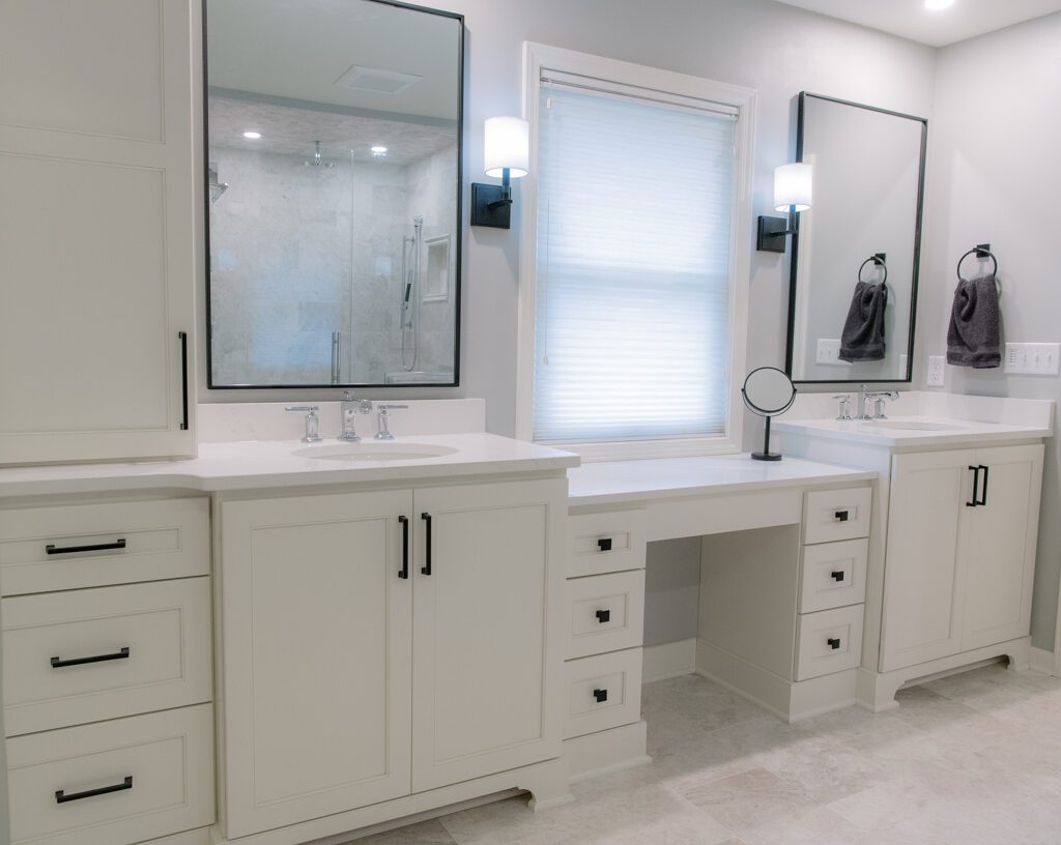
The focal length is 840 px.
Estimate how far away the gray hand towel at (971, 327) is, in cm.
319.3
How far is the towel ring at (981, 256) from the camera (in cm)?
320.7
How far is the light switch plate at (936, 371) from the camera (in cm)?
341.4
